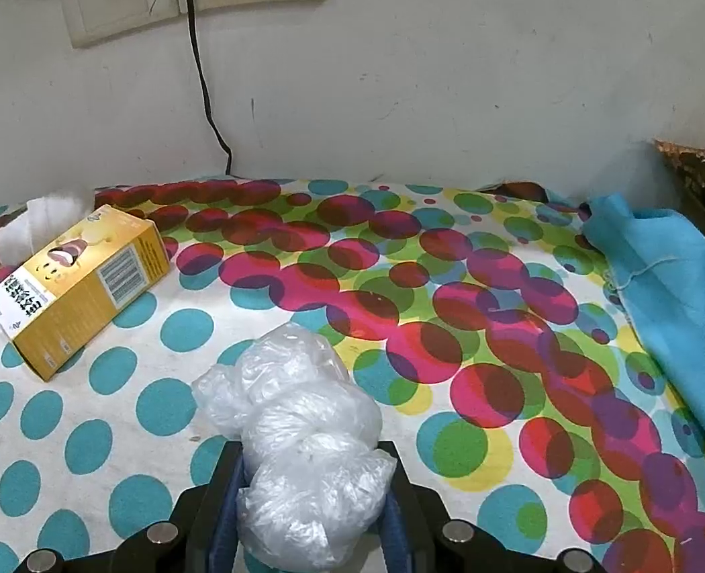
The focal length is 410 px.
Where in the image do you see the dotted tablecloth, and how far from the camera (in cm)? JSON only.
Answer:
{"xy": [8, 463], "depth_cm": 11.1}

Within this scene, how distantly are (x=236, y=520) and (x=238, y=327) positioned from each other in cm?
9.0

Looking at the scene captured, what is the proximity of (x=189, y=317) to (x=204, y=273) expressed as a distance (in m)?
0.029

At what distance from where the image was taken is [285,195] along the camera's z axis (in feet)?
0.790

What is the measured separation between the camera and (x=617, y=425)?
0.423 feet

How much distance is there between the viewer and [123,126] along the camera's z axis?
24.2 cm

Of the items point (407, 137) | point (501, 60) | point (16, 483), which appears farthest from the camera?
point (407, 137)

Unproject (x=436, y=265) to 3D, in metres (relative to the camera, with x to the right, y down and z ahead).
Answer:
(0.039, -0.011, 0.193)

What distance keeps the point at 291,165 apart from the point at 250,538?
22.5cm

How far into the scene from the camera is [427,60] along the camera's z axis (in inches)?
8.08

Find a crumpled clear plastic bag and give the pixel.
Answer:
[305, 447]

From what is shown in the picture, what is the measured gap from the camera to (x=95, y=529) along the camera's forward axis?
98 millimetres

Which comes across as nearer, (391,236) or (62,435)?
(62,435)

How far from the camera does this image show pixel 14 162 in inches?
10.05

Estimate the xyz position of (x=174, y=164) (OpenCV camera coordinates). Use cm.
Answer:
(-12.1, -8.9, 26.3)

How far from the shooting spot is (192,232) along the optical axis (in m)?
0.216

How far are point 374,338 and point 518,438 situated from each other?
6.6 centimetres

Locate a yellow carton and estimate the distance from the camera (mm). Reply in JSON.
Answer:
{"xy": [81, 289], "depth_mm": 148}

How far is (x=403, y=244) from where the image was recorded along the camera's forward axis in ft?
0.672

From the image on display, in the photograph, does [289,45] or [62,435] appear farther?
[289,45]
